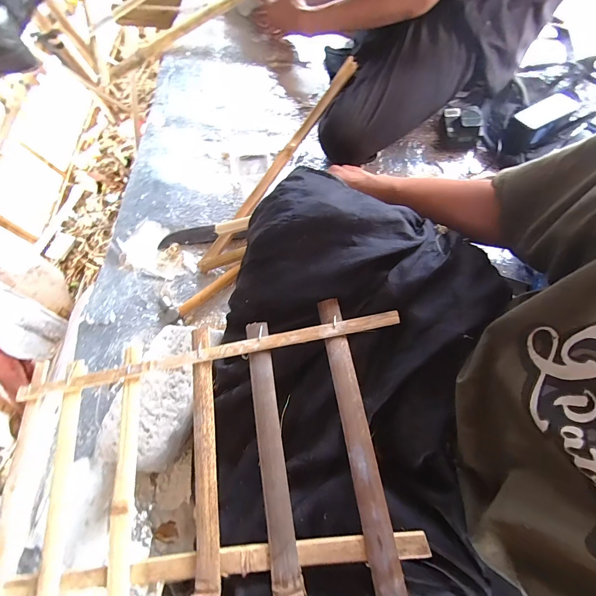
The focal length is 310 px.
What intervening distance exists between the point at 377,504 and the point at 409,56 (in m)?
0.743

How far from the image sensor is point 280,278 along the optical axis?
16.63 inches

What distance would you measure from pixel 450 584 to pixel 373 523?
0.100 meters

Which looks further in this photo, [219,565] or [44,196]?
[44,196]

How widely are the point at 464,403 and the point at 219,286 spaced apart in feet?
1.492

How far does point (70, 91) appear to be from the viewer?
1228 millimetres

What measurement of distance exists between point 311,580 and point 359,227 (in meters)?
0.390

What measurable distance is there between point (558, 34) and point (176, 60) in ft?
2.953

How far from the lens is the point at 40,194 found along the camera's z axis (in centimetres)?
119.4

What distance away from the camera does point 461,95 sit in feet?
2.250

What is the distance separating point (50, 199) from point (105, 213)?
23.4cm

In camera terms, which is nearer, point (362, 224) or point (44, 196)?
point (362, 224)

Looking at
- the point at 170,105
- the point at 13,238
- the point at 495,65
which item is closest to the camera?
the point at 495,65

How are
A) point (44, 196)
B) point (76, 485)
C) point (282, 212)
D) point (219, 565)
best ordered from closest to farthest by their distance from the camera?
point (219, 565)
point (282, 212)
point (76, 485)
point (44, 196)

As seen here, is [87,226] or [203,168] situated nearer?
[203,168]

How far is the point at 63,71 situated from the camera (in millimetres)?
1161

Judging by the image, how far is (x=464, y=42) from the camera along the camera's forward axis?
1.941 feet

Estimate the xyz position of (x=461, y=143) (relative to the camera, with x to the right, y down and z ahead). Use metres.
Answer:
(0.348, -0.328, 0.665)

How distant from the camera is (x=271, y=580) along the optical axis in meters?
0.308

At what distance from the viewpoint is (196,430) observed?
0.377 metres

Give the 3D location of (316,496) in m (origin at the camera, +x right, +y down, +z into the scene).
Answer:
(0.022, 0.237, 0.373)

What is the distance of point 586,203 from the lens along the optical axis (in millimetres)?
270

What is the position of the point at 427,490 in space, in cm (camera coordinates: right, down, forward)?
(14.3, 21.3, 34.6)
